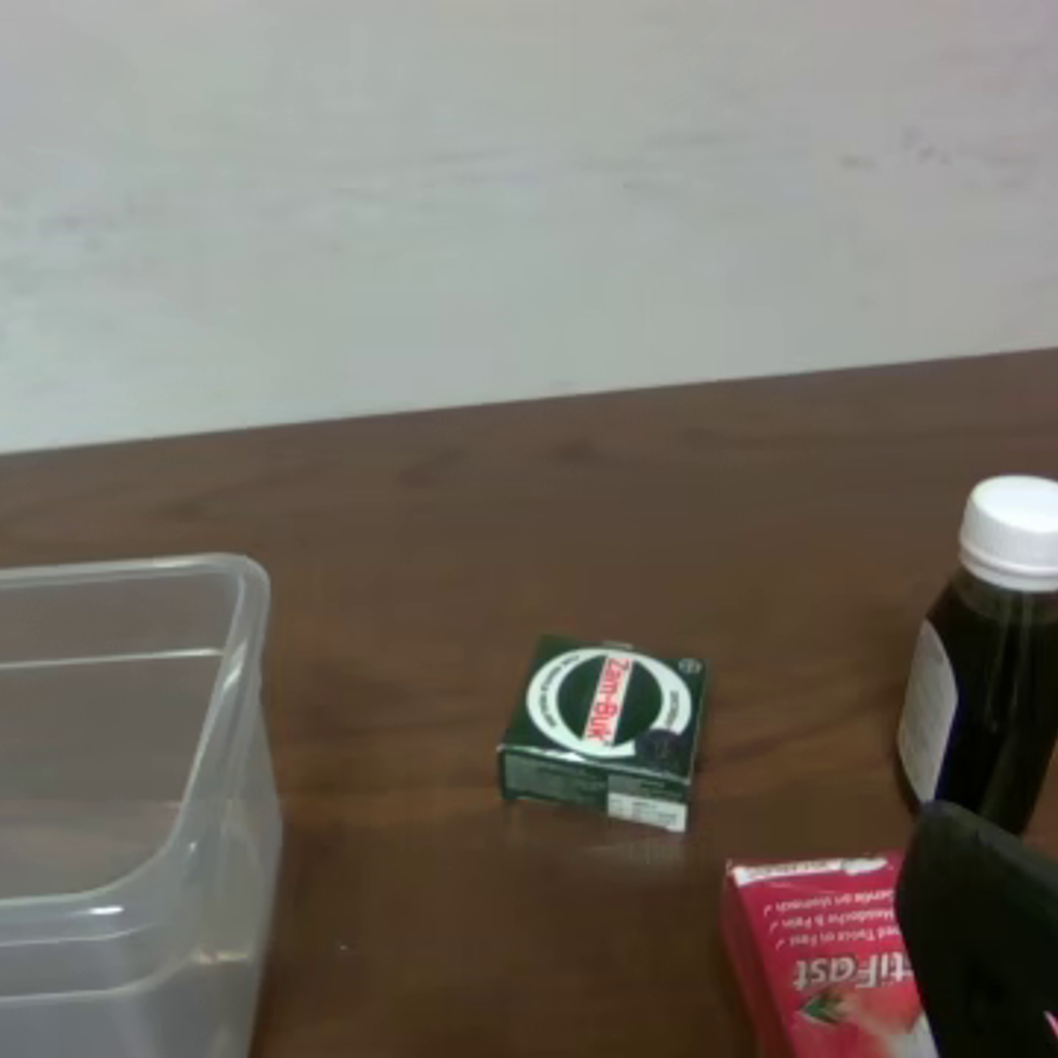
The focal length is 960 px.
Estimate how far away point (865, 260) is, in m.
0.575
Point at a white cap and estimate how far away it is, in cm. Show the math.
Location: (1027, 533)
Edges: (1027, 477), (1027, 589)
Span in the image = 589 − 477 = 112 px
True span ≈ 3.1 cm
Distance = focal length × true span / span in the image = 960 × 3.1 / 112 = 26.6 cm
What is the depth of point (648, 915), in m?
0.281
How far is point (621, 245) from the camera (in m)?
0.564
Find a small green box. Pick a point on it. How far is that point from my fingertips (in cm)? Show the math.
Where the fingertips would meet: at (424, 875), depth ≈ 9.5 cm
Small green box: at (606, 718), depth ≈ 32.1 cm
Ahead = object depth − fingertip depth = 32.1 − 9.5 = 22.6 cm
Right of the fingertips ≈ 6.1 cm
Down from the fingertips ≈ 3.0 cm
Straight-line distance = √(ahead² + right² + down²) = √(22.6² + 6.1² + 3.0²) = 23.6 cm
